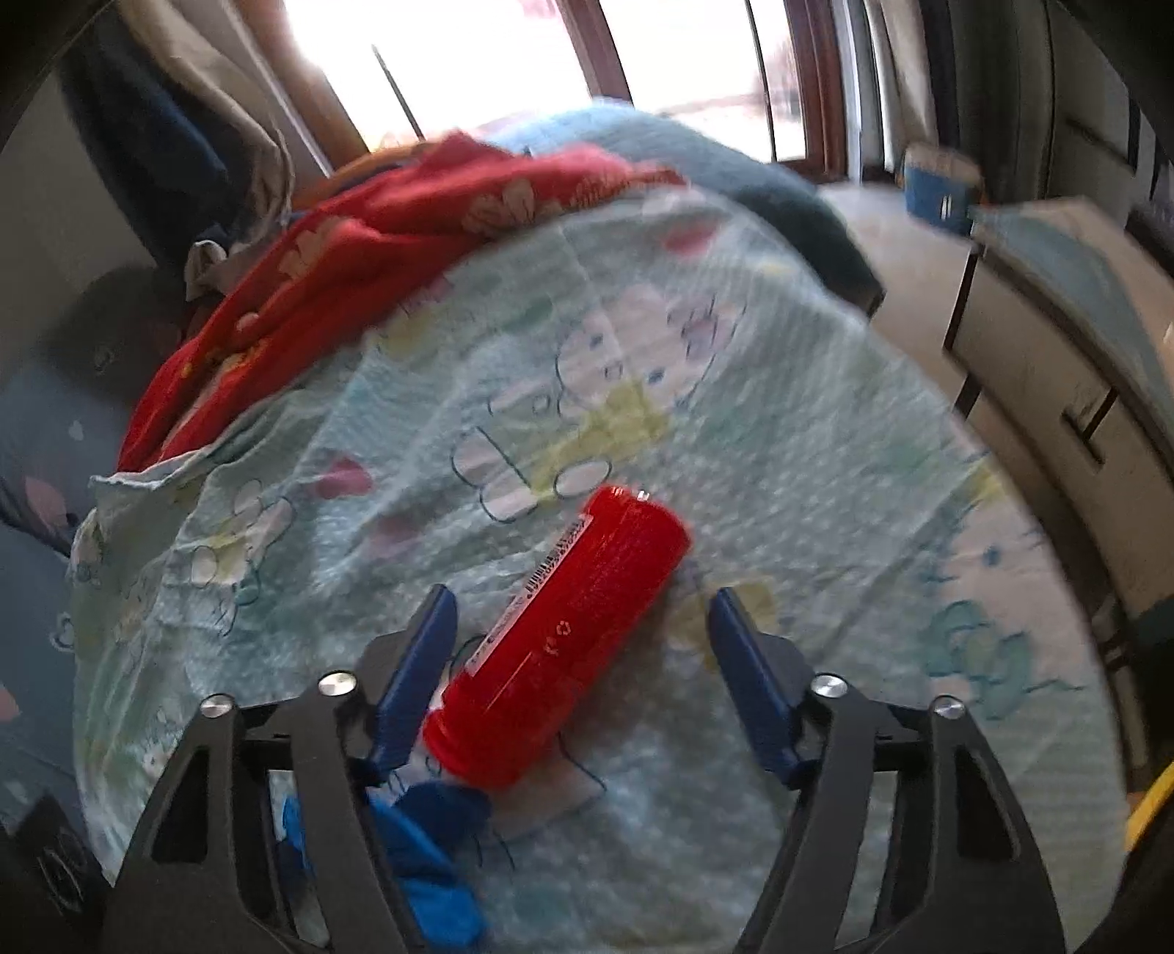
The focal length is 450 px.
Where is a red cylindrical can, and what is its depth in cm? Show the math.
Pixel: (566, 632)
Opposite edges: (508, 607), (603, 674)
Size in the image = √((603 − 508)² + (674 − 607)²) = 116 px
Physical size ≈ 3.2 cm
Distance = focal length × physical size ÷ size in the image = 450 × 3.2 ÷ 116 = 12.4 cm
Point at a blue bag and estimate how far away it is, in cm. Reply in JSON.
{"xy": [434, 850], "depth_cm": 8.6}
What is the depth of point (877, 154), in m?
1.072
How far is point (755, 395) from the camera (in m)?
0.159
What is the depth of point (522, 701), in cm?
10.7
